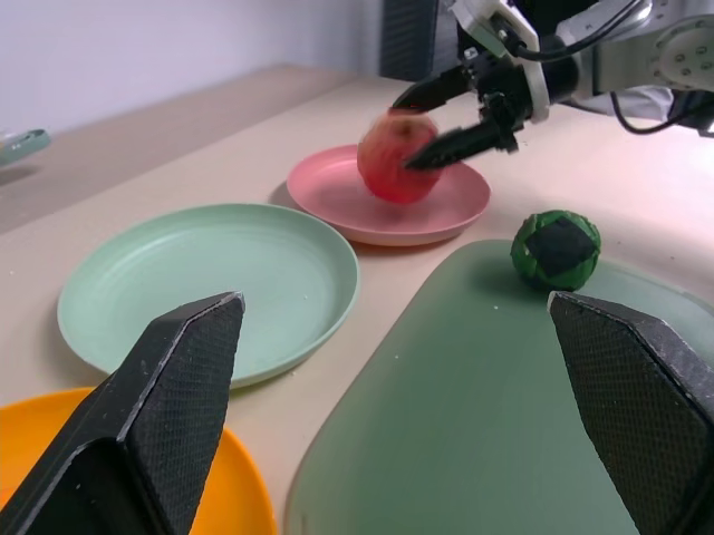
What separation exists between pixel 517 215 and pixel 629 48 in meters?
0.16

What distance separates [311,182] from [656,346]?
1.316 feet

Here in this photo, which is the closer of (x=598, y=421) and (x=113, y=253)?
(x=598, y=421)

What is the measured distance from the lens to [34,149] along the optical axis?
46.1 cm

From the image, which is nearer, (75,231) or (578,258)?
(578,258)

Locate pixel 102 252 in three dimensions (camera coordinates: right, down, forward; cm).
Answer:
(-19.1, -1.3, 32.6)

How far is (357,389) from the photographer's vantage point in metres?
0.25

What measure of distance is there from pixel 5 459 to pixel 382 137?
31.9cm

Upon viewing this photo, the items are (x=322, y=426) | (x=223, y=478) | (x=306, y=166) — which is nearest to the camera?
(x=223, y=478)

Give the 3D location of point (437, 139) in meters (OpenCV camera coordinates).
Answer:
(0.064, -0.103, 0.349)

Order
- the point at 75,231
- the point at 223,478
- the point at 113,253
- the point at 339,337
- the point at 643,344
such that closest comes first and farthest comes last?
the point at 643,344, the point at 223,478, the point at 339,337, the point at 113,253, the point at 75,231

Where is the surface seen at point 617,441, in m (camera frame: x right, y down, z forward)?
(0.046, 0.031, 0.077)

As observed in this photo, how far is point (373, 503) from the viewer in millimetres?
197

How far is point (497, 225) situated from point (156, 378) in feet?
1.24

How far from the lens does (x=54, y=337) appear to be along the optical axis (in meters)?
0.28

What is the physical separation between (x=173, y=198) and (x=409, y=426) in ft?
1.09

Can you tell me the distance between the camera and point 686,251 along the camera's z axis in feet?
1.24

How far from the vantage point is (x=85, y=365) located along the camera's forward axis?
0.847 ft

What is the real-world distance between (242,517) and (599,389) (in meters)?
0.16

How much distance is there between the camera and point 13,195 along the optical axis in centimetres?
44.2

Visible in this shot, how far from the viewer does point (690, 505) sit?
6.1cm

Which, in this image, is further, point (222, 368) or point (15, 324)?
point (15, 324)

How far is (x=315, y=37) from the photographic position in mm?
1009
